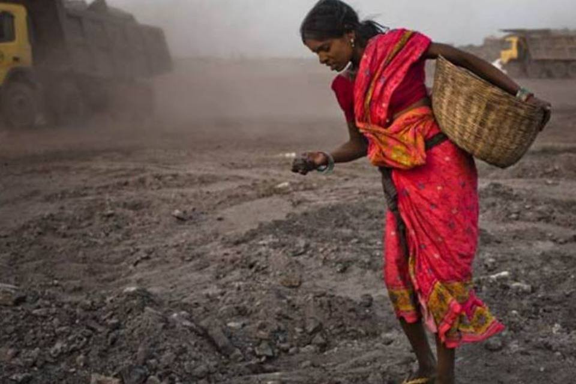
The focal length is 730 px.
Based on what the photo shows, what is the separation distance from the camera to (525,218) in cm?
596

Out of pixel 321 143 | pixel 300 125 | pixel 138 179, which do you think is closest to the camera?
pixel 138 179

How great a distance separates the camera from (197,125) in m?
14.7

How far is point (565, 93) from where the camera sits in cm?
2059

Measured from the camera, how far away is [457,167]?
2.60m

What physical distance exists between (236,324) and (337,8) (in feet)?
6.03

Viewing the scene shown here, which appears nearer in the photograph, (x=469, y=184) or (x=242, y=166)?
(x=469, y=184)

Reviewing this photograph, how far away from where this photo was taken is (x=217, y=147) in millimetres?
11023

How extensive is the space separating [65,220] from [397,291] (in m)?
4.04

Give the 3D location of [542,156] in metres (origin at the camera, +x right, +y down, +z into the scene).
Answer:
(3.25, -0.46, 9.31)

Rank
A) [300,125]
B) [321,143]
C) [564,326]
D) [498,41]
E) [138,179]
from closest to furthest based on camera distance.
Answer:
[564,326], [138,179], [321,143], [300,125], [498,41]

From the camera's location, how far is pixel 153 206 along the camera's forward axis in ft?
21.8

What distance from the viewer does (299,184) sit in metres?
7.62

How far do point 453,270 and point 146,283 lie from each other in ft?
8.33

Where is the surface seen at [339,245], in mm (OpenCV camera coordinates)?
(364, 377, 5117)

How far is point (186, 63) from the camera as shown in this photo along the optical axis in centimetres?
2353

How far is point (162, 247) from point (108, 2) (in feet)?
59.0

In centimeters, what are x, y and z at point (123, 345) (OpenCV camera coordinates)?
(-78, 73, 347)

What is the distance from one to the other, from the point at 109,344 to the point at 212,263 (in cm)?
148

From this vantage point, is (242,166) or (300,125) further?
(300,125)

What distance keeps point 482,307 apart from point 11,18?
12059mm

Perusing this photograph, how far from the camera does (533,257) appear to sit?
4.95m

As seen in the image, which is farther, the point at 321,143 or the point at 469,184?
the point at 321,143
